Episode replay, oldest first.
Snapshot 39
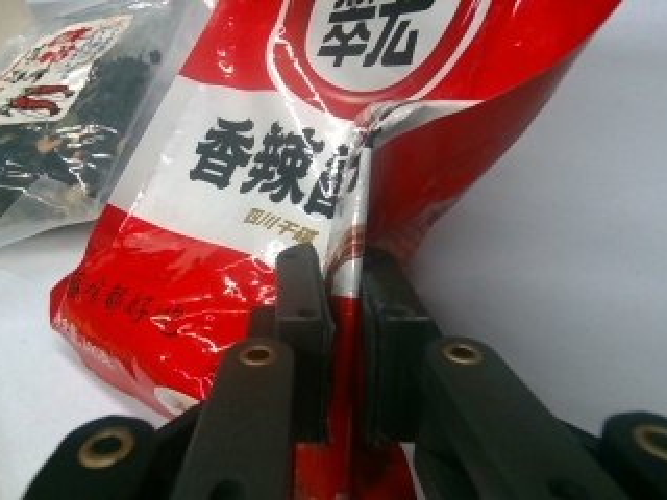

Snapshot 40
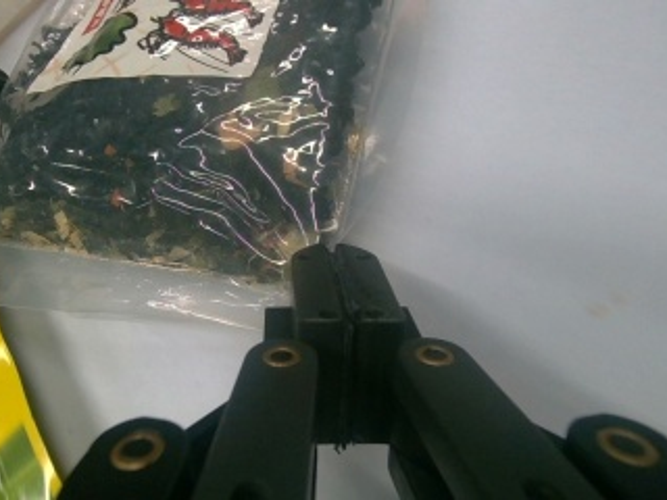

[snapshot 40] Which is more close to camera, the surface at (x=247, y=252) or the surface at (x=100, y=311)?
surface at (x=247, y=252)

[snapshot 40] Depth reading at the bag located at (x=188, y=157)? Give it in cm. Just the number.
12.1

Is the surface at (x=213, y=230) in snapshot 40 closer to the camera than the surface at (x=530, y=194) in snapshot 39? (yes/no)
yes

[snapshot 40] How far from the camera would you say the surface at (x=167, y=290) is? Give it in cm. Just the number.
12.7

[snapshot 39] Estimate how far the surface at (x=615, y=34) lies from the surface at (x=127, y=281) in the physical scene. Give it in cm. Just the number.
21.7

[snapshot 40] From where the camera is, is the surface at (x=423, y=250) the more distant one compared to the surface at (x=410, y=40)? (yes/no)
no

